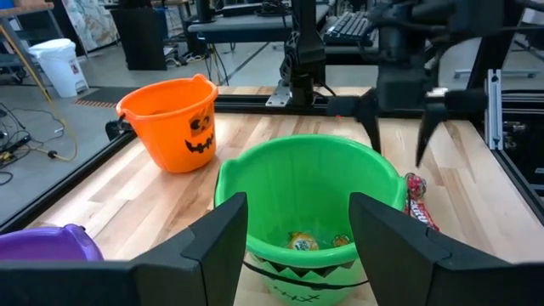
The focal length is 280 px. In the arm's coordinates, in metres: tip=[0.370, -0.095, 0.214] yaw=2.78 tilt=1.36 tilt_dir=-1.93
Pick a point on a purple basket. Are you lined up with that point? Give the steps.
Purple basket: pixel (40, 243)
Going straight down, the gripper lands: below the picture
Error right in the picture ≈ -0.212 m
Error up in the picture ≈ 0.073 m
Picture right, in the arm's axes = (cos(yaw), sin(yaw)) = (cos(2.78), sin(2.78)) = (-0.935, 0.354)
Picture up, in the arm's axes = (-sin(yaw), cos(yaw)) = (-0.354, -0.935)
Move = error right · picture right + error up · picture up = -0.212 · (-0.935, 0.354) + 0.073 · (-0.354, -0.935) = (0.172, -0.143) m
Goal = tip + move = (0.370, -0.095) + (0.172, -0.143) = (0.542, -0.238) m
Distance to move = √(0.172² + (-0.143)²) = 0.224 m
Lined up (within 0.02 m)? 0.224 ≥ 0.02, so no
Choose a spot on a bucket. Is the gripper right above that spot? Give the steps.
Bucket: pixel (299, 173)
Going straight down, the gripper lands: below the picture
Error right in the picture ≈ 0.015 m
Error up in the picture ≈ 0.191 m
Picture right, in the arm's axes = (cos(yaw), sin(yaw)) = (cos(2.78), sin(2.78)) = (-0.935, 0.354)
Picture up, in the arm's axes = (-sin(yaw), cos(yaw)) = (-0.354, -0.935)
Move = error right · picture right + error up · picture up = 0.015 · (-0.935, 0.354) + 0.191 · (-0.354, -0.935) = (-0.082, -0.173) m
Goal = tip + move = (0.370, -0.095) + (-0.082, -0.173) = (0.288, -0.268) m
Distance to move = √((-0.082)² + (-0.173)²) = 0.191 m
Lined up (within 0.02 m)? 0.191 ≥ 0.02, so no
